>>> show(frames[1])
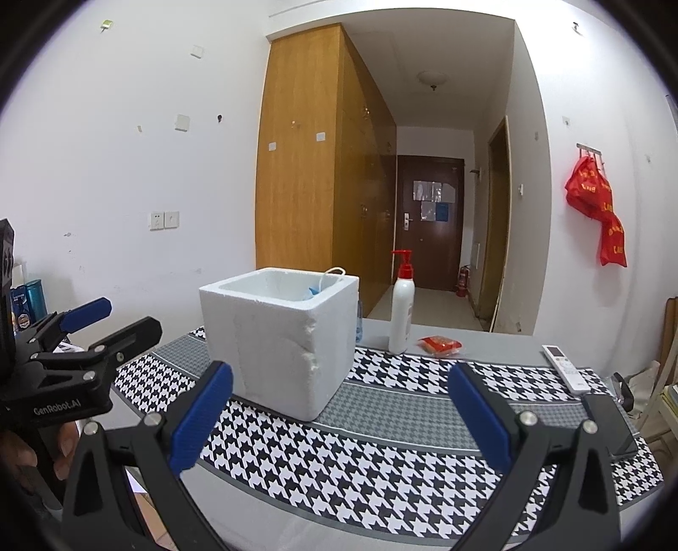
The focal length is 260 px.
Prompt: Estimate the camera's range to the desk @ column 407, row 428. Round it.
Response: approx. 0.3 meters

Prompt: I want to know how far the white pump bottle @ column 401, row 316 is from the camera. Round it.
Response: approx. 0.5 meters

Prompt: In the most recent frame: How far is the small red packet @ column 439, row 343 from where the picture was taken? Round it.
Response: approx. 0.5 meters

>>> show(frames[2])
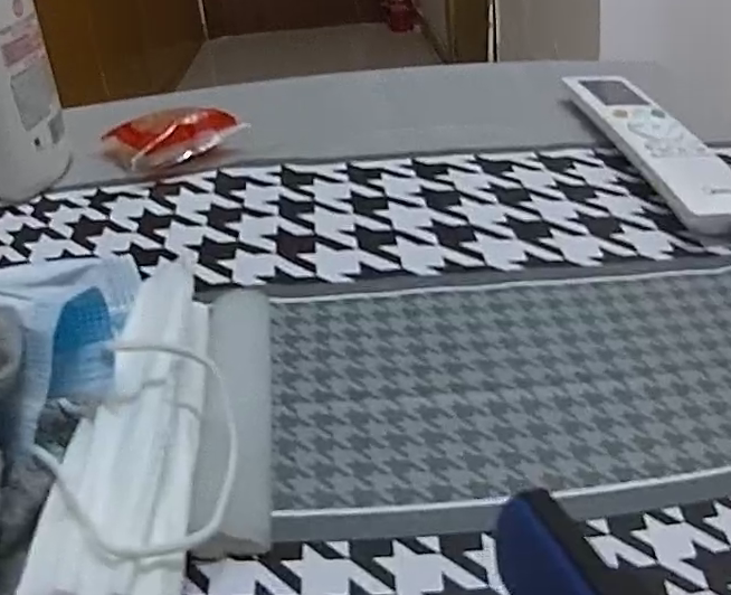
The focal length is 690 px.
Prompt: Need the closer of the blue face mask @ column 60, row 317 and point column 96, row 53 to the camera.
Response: the blue face mask @ column 60, row 317

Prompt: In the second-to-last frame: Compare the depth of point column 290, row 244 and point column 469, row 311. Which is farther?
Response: point column 469, row 311

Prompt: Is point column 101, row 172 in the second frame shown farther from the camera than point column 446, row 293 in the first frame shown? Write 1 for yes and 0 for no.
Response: 0

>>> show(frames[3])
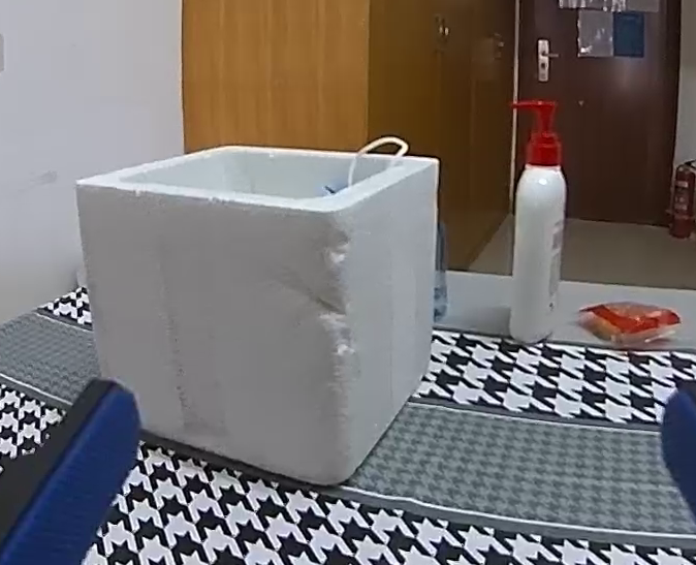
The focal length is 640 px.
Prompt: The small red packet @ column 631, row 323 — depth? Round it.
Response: approx. 0.5 meters

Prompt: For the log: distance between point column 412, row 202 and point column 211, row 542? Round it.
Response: approx. 0.2 meters

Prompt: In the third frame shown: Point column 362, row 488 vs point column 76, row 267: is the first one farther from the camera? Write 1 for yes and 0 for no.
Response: 0

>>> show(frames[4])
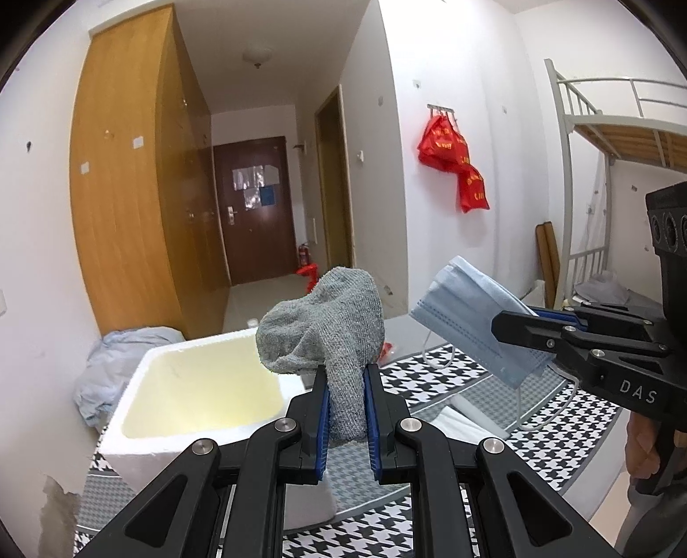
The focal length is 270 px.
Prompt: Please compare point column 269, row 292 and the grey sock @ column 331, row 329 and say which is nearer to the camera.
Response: the grey sock @ column 331, row 329

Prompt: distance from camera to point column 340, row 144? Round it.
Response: approx. 2.2 meters

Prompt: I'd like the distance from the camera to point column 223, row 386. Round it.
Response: approx. 0.3 meters

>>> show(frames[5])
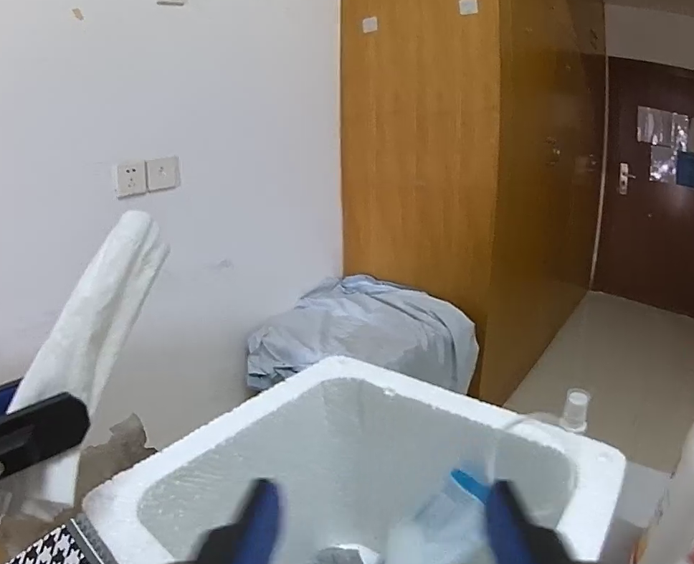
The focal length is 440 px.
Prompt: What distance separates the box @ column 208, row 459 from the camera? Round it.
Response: approx. 0.2 meters

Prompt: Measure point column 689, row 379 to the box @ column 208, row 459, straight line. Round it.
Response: approx. 2.6 meters

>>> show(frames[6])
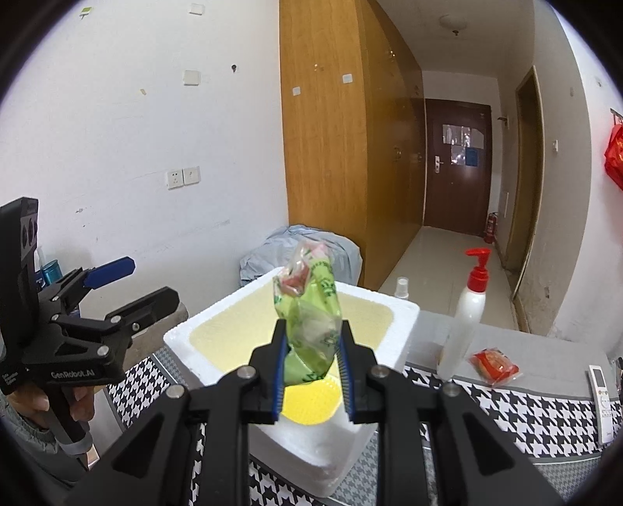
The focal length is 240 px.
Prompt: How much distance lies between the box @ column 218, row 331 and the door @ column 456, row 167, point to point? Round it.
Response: approx. 3.8 meters

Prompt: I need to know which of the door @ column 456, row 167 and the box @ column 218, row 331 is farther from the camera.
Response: the door

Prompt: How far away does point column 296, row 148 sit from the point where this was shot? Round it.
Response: approx. 1.4 meters

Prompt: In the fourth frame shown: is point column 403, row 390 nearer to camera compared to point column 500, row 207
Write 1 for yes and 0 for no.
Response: 1

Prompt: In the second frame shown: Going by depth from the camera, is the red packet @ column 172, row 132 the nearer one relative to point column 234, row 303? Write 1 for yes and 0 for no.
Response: 0

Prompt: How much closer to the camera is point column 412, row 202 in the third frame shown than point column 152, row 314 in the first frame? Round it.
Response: 0.6 meters

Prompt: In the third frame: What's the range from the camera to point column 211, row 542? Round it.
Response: approx. 0.3 meters

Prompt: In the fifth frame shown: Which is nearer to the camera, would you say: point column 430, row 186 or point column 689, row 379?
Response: point column 430, row 186

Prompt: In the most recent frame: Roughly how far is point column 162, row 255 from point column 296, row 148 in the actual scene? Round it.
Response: approx. 1.0 meters

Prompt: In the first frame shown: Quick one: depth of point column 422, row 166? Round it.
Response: approx. 3.5 meters

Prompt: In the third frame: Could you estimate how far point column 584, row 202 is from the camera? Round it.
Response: approx. 3.8 meters

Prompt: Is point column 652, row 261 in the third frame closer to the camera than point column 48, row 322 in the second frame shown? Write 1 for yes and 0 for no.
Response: 0

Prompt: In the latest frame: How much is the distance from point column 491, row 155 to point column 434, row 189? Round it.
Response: approx. 1.1 meters

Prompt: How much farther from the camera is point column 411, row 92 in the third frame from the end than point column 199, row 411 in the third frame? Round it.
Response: 0.9 meters

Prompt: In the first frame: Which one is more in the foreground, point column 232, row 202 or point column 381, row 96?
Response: point column 232, row 202

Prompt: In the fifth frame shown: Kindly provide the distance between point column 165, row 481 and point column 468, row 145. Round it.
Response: approx. 1.3 meters

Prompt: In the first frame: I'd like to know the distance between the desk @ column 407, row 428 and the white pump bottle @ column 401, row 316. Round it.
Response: approx. 0.2 meters

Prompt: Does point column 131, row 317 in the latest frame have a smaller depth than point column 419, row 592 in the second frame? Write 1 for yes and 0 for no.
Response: 1

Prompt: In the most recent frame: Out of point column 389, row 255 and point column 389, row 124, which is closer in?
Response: point column 389, row 124

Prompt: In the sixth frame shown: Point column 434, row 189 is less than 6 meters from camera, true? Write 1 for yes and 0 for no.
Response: 1

